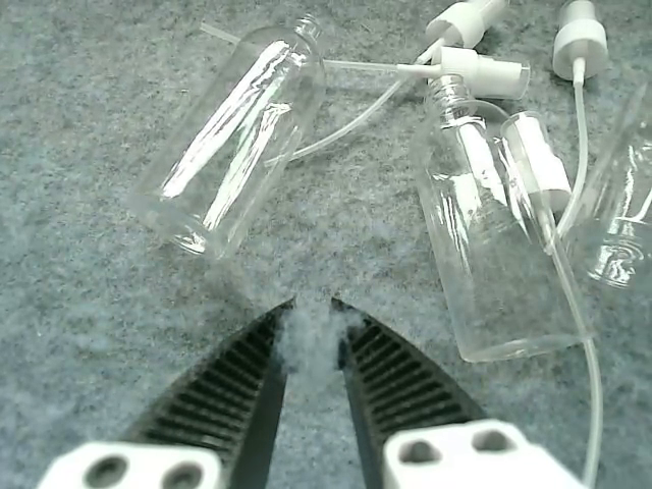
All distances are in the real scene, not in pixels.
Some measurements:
Query: How far is pixel [427, 459] away from pixel [97, 347]? Roughly is fine. Tell me briefly.
Result: I'd say 132 mm.
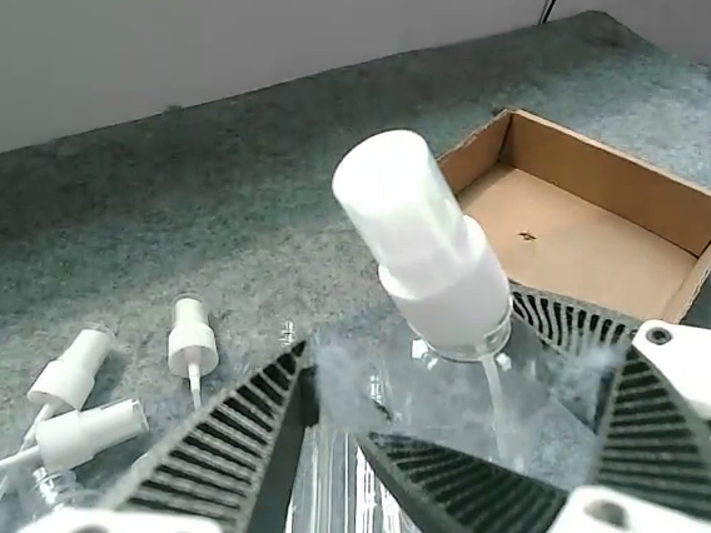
Query: How far is pixel [289, 79] away from pixel [297, 48]? Roughly is fine. Tell me briefly.
Result: I'd say 27 mm.
